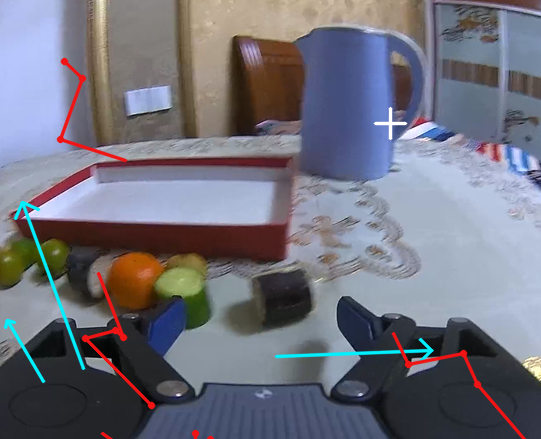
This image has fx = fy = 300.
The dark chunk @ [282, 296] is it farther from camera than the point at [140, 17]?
No
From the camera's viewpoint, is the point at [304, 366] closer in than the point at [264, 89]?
Yes
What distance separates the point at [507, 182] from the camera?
459 millimeters
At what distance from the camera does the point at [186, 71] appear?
1066 millimeters
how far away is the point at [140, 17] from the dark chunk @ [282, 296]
1151 millimeters
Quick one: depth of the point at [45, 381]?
46 millimeters
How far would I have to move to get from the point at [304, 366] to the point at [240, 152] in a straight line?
488 millimeters
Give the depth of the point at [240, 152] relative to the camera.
590 millimeters
